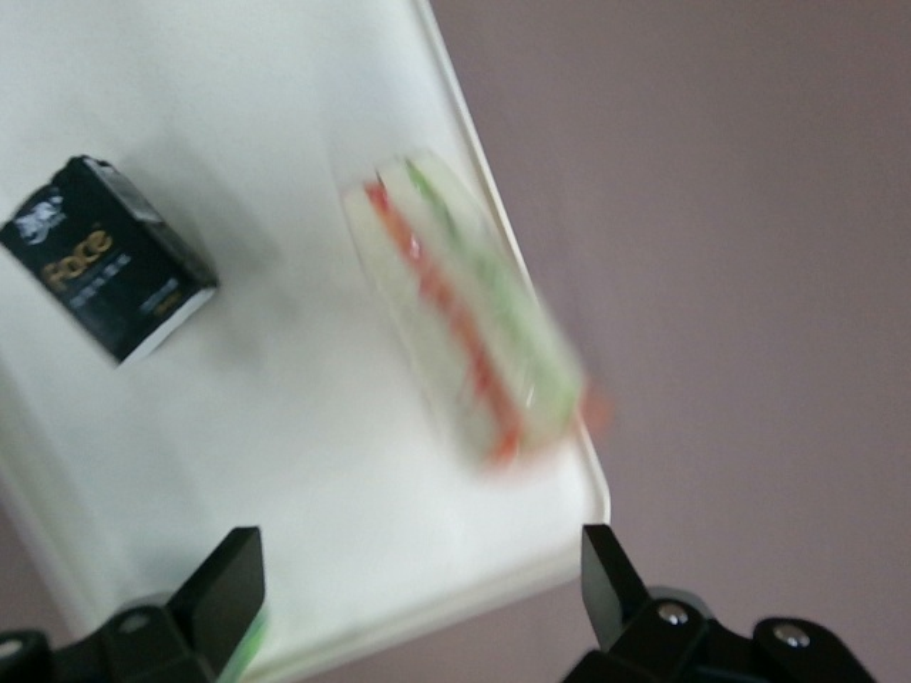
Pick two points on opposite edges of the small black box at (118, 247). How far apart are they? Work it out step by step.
Real span ≈ 5.5 cm
Edges: (60, 303), (156, 211)
Span in the image = √((156 − 60)² + (303 − 211)²) = 133 px
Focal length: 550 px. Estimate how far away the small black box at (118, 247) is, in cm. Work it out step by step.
Depth = focal length × real span ÷ span in the image = 550 × 5.5 ÷ 133 = 22.7 cm
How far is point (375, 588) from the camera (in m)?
0.288
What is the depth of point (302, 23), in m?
0.247
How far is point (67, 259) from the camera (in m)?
0.228
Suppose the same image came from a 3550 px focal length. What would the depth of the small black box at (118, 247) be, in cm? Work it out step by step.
Depth = focal length × real span ÷ span in the image = 3550 × 5.5 ÷ 133 = 146.8 cm
